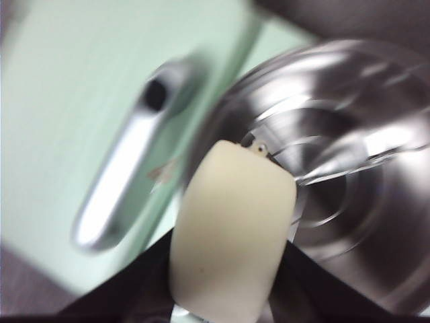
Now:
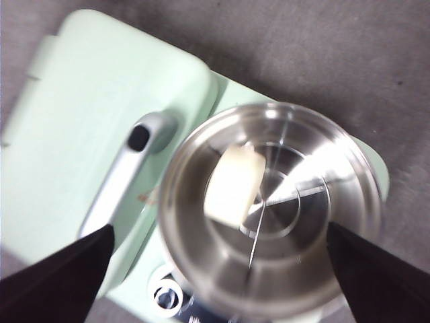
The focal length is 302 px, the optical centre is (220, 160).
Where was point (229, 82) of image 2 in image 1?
[269, 23]
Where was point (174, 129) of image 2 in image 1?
[197, 84]
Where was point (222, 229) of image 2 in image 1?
hidden
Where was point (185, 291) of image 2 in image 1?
hidden
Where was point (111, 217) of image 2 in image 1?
[119, 200]
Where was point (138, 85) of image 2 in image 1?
[150, 22]
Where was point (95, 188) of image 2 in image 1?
[96, 159]
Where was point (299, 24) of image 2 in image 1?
out of view
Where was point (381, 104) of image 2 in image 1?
out of view
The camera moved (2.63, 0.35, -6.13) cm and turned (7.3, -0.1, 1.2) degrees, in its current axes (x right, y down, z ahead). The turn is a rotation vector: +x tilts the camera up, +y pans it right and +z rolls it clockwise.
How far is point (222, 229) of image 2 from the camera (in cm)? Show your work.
In image 1: hidden, so can't triangulate
Estimated depth: about 25.6 cm
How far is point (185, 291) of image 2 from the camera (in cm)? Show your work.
In image 1: hidden, so can't triangulate
Estimated depth: about 29.0 cm
